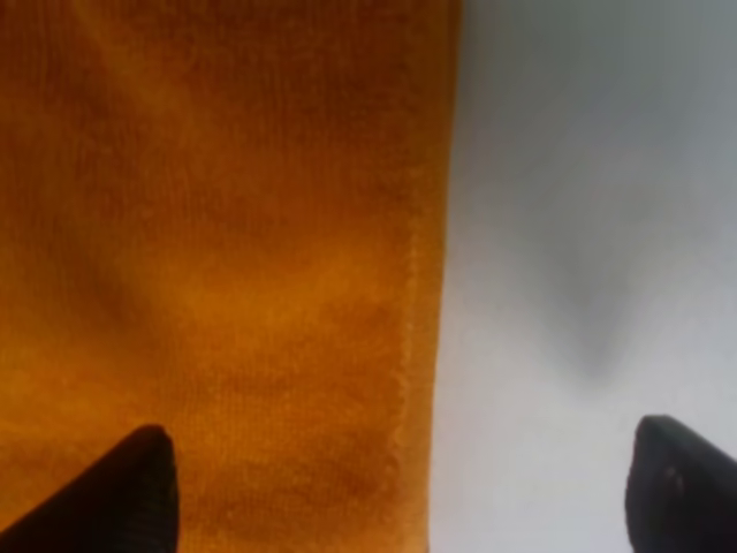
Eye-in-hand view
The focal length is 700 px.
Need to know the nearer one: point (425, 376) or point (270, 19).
point (270, 19)
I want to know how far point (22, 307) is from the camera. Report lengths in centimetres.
~14.8 centimeters
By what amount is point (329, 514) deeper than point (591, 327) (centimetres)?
~2.2 centimeters
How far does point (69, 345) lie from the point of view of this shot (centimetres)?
~15.2 centimeters
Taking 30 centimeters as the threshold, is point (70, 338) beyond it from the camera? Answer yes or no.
no
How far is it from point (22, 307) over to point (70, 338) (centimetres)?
~1.2 centimeters
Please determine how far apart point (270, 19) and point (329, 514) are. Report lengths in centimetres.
~10.4 centimeters
